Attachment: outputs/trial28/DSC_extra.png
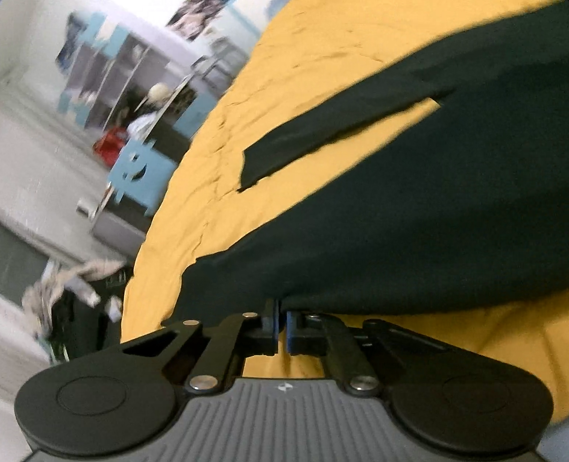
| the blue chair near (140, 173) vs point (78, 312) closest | point (78, 312) |
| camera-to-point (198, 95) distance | 1.87 m |
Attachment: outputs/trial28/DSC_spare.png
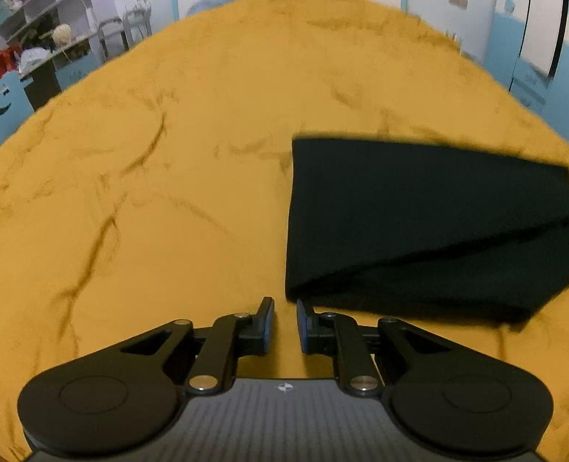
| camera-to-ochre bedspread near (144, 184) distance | 0.28 m |
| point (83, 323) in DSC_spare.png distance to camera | 0.16 m |
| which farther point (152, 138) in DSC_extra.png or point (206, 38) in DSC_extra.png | point (152, 138) in DSC_extra.png |
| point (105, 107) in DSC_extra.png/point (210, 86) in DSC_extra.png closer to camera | point (210, 86) in DSC_extra.png |
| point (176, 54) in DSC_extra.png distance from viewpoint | 1.80 m |
